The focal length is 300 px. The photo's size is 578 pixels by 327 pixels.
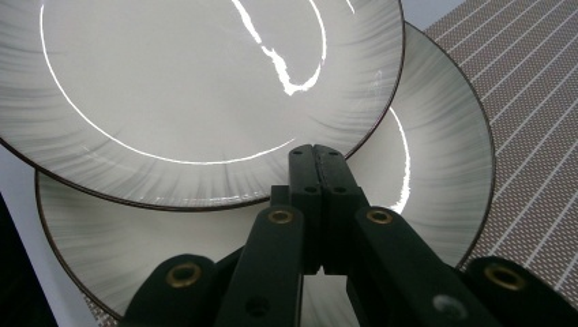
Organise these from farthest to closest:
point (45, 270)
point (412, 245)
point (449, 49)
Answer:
point (449, 49) → point (45, 270) → point (412, 245)

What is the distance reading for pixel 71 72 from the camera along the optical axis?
131mm

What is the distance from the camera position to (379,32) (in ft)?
0.496

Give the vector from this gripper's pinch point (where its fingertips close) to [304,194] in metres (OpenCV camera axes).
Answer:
(-0.005, 0.002, -0.035)

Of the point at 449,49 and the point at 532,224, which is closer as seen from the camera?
the point at 532,224

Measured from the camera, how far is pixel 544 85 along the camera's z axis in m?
0.185

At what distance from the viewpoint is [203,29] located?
167 mm

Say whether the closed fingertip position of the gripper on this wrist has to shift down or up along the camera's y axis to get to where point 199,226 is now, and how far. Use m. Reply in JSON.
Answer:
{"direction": "down", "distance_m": 0.019}

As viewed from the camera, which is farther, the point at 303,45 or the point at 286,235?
the point at 303,45

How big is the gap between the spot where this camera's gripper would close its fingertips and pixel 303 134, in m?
0.047

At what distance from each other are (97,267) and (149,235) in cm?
2.3

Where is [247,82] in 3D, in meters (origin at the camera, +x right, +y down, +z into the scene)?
(-0.023, -0.045, 0.165)

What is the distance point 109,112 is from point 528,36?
0.895ft

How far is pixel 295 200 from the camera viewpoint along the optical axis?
0.078 metres

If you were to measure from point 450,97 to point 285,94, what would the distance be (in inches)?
3.23

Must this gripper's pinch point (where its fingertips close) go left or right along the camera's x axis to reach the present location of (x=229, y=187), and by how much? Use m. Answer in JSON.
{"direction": "left", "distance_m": 0.034}

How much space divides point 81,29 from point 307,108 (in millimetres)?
115

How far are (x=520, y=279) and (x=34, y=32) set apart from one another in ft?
0.605

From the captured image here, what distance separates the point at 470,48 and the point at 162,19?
20.0 cm

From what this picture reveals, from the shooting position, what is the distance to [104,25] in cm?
14.4

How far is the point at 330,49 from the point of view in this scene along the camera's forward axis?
0.550 ft

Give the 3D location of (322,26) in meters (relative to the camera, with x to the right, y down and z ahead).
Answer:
(0.020, -0.079, 0.170)

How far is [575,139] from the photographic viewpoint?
16.4cm

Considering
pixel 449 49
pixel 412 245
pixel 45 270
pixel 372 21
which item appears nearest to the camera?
pixel 412 245

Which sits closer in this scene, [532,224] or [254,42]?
[532,224]

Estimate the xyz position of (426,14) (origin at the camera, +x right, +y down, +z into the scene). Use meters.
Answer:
(0.105, -0.114, 0.225)

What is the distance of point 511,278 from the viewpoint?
0.056 metres
